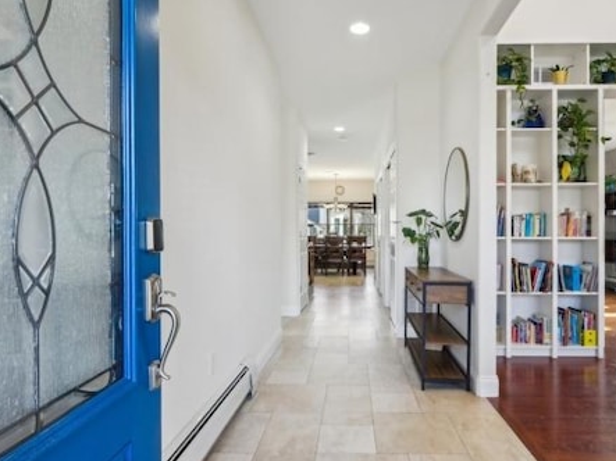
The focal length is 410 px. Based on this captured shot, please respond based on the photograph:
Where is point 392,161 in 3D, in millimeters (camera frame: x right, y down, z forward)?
(1108, -877, 5182)

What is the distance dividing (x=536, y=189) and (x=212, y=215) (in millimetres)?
3080

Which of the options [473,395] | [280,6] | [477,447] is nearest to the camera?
[477,447]

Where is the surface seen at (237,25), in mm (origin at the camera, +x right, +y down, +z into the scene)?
(-457, -1369, 2857)

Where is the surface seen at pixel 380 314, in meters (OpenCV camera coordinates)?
(1.01, 1.16, 5.48)

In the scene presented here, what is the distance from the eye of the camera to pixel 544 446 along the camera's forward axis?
1977 millimetres

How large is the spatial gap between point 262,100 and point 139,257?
114 inches

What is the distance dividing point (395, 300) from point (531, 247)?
153 cm

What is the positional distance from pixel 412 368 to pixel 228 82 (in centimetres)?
256

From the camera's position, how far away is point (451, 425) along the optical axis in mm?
2259

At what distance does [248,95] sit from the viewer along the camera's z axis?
123 inches

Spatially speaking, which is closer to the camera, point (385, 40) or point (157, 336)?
point (157, 336)

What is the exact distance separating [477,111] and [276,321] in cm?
256

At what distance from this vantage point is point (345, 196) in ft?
42.1

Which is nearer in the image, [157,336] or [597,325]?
[157,336]

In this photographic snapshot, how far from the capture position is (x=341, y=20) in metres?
3.38

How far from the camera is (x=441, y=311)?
386 centimetres

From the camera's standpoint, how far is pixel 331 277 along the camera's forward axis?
33.7 ft

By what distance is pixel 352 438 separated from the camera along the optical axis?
7.08 ft

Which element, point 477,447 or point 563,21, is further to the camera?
point 563,21

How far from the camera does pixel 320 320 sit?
5203 millimetres

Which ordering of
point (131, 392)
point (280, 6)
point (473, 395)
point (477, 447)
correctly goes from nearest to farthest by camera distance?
point (131, 392) < point (477, 447) < point (473, 395) < point (280, 6)

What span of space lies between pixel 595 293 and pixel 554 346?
0.61 m
